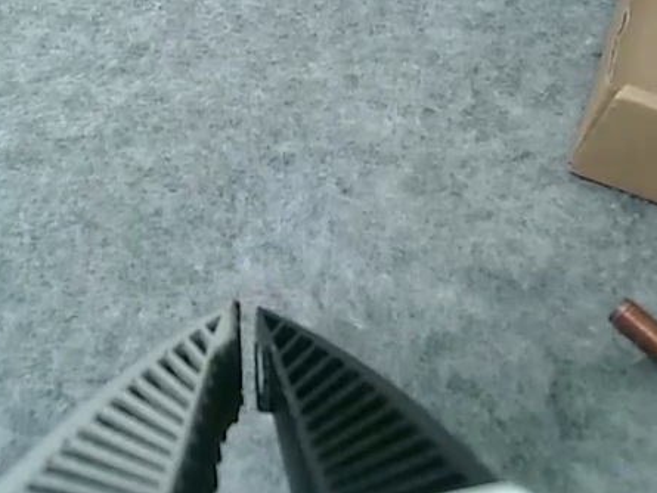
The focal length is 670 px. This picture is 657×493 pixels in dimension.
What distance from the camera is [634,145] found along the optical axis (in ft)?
0.64

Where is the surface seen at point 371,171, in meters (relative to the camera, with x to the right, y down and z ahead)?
(0.013, -0.023, 0.203)

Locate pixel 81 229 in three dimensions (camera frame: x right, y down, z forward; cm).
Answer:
(-7.4, -0.5, 19.8)

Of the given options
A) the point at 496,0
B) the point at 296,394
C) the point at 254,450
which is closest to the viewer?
the point at 296,394

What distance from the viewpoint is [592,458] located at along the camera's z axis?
16.6 cm

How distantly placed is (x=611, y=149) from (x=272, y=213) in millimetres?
103

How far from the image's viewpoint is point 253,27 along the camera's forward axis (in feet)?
0.76

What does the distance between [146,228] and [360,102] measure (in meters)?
0.08

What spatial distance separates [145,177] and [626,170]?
14.7cm

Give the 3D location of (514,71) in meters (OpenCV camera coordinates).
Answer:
(0.061, -0.058, 0.219)

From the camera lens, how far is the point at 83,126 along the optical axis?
215mm

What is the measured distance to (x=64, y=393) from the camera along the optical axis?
177mm

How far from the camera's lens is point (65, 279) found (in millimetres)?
191

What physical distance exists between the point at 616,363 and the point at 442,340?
1.76 inches

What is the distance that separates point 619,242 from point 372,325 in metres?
0.07

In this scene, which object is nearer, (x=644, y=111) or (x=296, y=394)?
(x=296, y=394)

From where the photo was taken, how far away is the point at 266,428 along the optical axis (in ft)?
0.56

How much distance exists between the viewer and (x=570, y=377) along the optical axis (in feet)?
0.57

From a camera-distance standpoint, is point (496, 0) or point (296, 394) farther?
point (496, 0)

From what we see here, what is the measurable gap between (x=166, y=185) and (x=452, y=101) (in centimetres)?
9.5

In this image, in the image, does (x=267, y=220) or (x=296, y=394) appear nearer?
(x=296, y=394)

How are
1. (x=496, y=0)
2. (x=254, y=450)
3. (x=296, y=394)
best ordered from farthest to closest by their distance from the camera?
1. (x=496, y=0)
2. (x=254, y=450)
3. (x=296, y=394)

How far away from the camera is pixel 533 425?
0.557 feet
